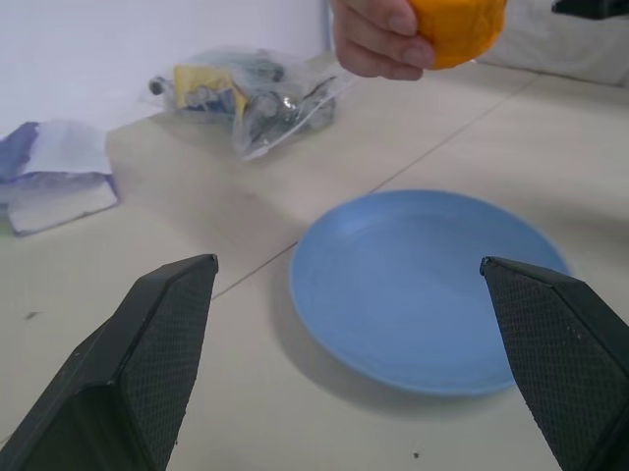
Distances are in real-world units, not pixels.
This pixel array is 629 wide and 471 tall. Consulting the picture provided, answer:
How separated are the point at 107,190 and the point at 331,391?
31.4cm

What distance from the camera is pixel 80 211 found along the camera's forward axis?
1.292ft

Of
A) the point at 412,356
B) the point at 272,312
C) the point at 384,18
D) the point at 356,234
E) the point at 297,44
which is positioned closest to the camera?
the point at 384,18

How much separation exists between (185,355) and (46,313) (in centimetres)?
28.0

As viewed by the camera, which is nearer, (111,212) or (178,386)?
(178,386)

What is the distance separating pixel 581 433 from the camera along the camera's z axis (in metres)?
0.065

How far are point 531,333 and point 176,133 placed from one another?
539mm

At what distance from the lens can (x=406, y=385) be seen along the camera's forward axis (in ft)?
0.672

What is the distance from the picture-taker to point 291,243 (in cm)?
33.6

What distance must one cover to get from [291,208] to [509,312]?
302mm

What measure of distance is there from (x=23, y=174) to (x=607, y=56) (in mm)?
769

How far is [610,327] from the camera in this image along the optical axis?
0.065 meters

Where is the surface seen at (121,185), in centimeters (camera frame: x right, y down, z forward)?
(-22.1, -5.8, 44.2)

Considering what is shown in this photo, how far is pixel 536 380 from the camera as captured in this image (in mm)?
79

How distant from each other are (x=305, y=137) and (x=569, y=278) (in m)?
0.450

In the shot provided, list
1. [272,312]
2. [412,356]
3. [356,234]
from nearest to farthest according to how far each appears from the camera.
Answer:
1. [412,356]
2. [272,312]
3. [356,234]

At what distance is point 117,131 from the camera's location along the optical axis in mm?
557

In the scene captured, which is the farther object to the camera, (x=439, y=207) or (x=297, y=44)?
(x=297, y=44)

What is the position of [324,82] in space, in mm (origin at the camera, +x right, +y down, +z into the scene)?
(12, -199, 502)

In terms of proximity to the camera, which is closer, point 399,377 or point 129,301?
point 129,301

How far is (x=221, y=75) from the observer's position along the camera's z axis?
1.605ft

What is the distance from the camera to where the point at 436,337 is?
244 mm

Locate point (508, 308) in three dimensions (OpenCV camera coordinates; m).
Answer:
(0.045, 0.017, 0.090)
